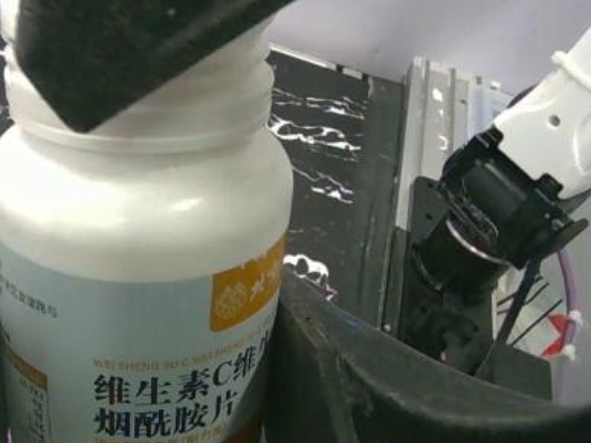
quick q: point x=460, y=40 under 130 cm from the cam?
Yes.
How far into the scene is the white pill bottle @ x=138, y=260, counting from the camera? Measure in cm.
8.5 cm.
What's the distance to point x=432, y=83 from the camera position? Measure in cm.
76.1 cm.
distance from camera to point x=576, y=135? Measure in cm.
43.0 cm.
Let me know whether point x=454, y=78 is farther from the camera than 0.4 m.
Yes.
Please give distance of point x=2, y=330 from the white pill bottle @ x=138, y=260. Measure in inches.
1.4 in.
